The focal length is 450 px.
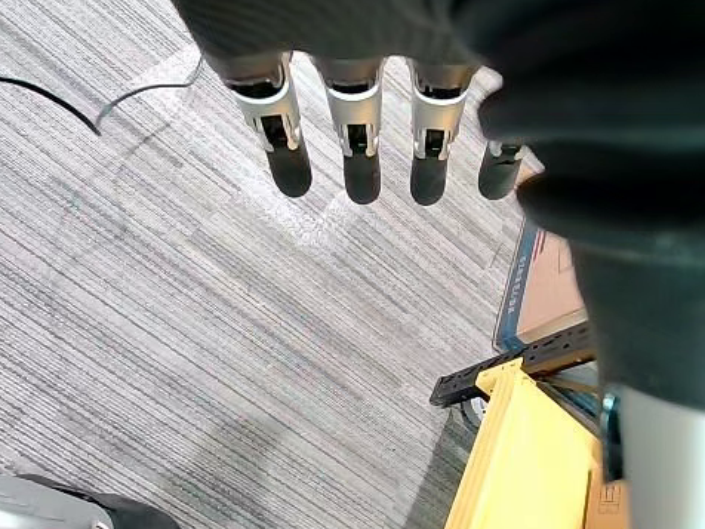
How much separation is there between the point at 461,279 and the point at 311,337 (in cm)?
33.6

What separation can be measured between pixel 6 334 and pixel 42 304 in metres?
0.04

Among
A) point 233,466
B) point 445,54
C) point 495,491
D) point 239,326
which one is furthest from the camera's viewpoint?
point 239,326

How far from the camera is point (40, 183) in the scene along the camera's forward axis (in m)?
0.61

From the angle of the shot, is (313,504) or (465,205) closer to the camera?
(313,504)

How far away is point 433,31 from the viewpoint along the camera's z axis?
0.06 meters

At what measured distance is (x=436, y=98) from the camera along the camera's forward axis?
0.13 meters

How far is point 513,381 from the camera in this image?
1.819 feet

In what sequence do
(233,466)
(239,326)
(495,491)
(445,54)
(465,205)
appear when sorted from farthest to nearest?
(465,205) > (239,326) > (233,466) > (495,491) > (445,54)

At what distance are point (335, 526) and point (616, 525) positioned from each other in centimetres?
33.8

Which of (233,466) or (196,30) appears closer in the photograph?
(196,30)

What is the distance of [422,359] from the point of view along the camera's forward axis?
2.420 ft

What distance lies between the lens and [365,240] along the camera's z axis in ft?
2.59

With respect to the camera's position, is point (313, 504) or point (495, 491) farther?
point (313, 504)

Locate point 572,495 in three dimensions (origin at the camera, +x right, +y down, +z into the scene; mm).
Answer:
(261, 276, 503)

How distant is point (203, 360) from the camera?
60.1 cm

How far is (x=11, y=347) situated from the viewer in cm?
53.1

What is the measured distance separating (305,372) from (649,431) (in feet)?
2.05

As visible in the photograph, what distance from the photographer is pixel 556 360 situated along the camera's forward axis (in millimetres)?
513

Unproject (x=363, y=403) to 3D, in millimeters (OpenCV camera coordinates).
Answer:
(17, 206, 663)

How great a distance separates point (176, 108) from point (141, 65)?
0.08 meters

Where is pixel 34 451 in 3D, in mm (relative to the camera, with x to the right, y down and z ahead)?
(-325, 193, 503)

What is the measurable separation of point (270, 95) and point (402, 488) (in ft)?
2.09
